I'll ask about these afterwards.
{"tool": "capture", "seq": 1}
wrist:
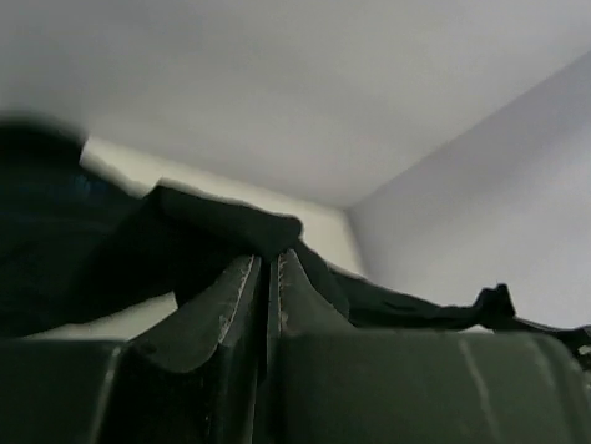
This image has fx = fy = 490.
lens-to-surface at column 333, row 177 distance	1.064 meters
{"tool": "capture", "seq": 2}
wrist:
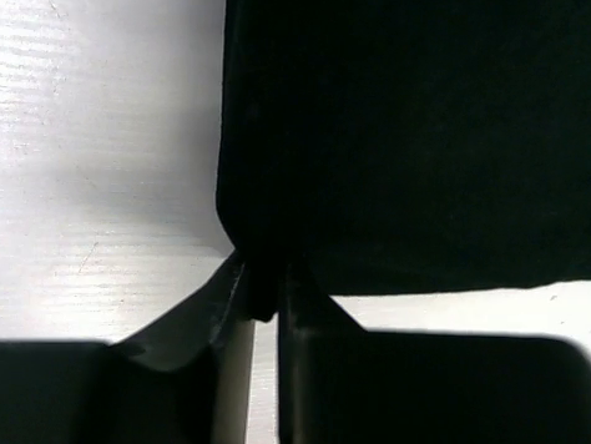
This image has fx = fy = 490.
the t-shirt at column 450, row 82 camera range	0.139 meters
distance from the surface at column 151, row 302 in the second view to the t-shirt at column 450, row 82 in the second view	0.112 meters
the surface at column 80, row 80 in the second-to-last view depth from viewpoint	0.645 meters
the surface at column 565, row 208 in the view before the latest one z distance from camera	0.865 meters
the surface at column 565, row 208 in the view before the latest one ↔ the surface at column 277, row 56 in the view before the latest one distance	0.573 meters
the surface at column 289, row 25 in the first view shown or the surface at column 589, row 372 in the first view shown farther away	the surface at column 289, row 25 in the first view shown
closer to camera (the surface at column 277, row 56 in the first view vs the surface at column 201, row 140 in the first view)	the surface at column 277, row 56 in the first view
